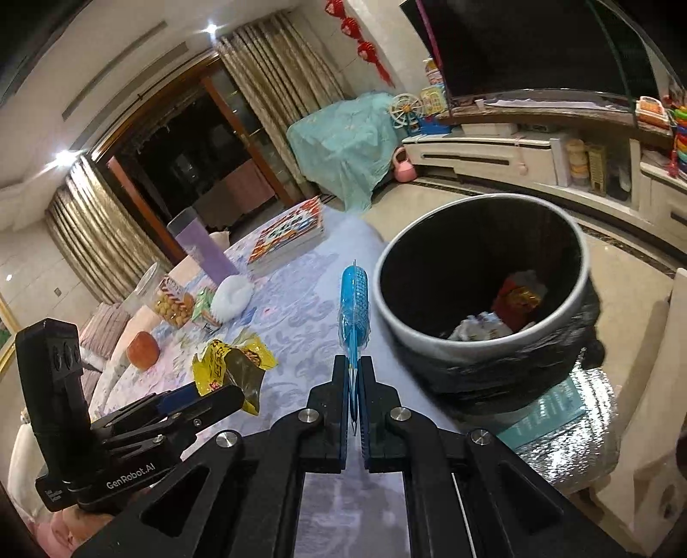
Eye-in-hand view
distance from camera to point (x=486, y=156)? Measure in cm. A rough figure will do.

105 cm.

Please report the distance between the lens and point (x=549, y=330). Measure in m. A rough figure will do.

0.12 m.

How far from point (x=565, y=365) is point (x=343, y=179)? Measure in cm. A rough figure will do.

180 cm.

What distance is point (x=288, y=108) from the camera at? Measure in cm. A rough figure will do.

208 cm.

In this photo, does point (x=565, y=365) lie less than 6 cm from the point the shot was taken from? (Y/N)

N.

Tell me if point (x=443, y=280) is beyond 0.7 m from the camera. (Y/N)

N.

